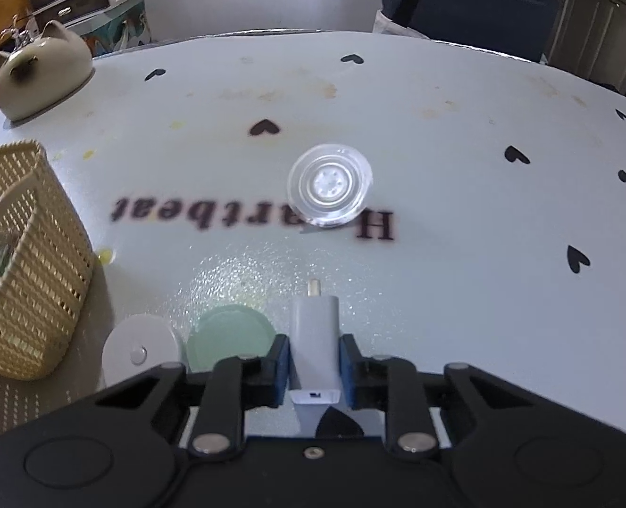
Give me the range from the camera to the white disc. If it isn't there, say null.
174 mm
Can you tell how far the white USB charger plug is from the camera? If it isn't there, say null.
131 mm
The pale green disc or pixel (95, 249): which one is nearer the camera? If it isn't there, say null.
the pale green disc
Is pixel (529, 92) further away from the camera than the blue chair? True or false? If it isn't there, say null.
false
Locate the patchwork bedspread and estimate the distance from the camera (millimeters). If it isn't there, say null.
null
